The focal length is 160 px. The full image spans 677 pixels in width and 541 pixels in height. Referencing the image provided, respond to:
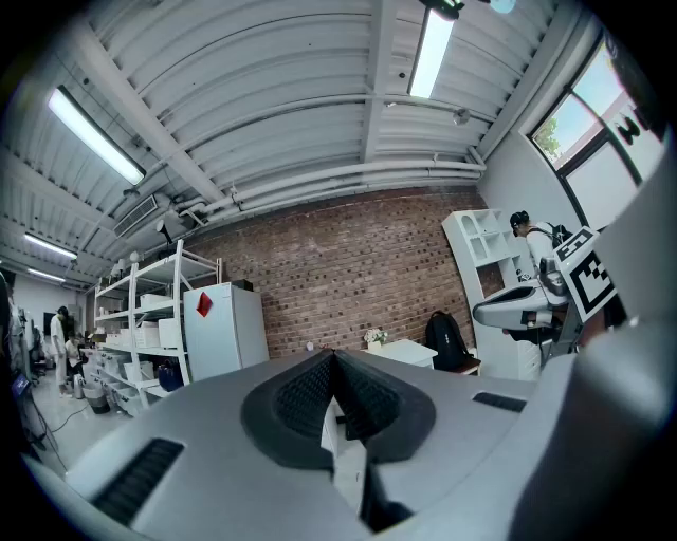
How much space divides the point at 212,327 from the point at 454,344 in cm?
209.4

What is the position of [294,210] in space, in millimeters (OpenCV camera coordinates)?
(-525, -766, 1918)

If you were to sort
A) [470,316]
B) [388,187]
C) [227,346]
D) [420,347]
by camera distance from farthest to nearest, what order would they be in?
[388,187], [470,316], [420,347], [227,346]

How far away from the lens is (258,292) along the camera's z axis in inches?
66.47

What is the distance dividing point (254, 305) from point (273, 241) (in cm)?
80.2

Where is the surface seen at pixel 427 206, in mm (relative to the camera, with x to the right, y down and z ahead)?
(1249, -882, 1918)

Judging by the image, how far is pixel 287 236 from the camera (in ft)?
6.022

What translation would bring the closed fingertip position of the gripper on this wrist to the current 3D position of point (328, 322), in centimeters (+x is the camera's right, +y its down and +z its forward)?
(-8.7, 48.0, 148.5)

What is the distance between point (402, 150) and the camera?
1.717m

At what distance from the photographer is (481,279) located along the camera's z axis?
5.473 feet

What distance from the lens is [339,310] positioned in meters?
1.624

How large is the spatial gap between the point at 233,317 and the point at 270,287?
67.0 cm

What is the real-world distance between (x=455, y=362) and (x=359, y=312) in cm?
109.6

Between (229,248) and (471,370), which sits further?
(229,248)

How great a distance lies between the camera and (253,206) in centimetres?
168.0

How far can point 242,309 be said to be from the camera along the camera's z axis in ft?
3.954

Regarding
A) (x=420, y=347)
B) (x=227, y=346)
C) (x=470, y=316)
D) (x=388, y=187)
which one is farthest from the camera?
(x=388, y=187)

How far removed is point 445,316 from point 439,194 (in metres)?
1.744

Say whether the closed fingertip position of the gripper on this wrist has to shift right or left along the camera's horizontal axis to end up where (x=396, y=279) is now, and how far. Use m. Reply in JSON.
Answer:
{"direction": "right", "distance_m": 0.650}

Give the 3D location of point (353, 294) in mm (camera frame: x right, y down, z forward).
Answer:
(186, 245, 1659)

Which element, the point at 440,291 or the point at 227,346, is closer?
the point at 227,346

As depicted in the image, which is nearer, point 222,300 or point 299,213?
point 222,300

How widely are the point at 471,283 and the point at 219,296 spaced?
96.10 inches

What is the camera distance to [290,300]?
5.443 feet

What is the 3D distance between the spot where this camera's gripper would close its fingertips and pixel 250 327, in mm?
1435

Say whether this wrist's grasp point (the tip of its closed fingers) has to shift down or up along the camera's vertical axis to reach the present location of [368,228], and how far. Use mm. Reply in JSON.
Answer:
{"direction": "up", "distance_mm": 556}

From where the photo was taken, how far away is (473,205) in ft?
6.394
